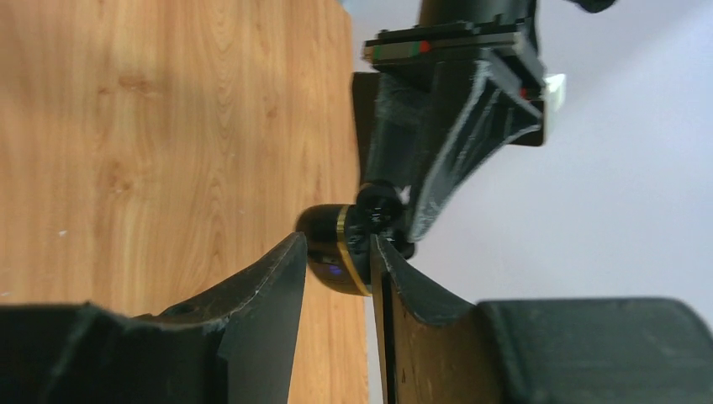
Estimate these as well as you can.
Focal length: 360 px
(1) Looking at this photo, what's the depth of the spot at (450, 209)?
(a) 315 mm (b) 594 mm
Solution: b
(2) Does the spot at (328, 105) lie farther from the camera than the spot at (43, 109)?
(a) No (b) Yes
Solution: b
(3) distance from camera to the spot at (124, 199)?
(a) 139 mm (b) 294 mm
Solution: b
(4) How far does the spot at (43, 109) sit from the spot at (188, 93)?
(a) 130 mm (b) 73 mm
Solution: a
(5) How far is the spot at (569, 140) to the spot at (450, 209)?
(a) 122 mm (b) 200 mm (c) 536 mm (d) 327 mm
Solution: b
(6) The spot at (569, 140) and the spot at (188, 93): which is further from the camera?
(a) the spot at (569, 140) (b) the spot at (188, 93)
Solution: a
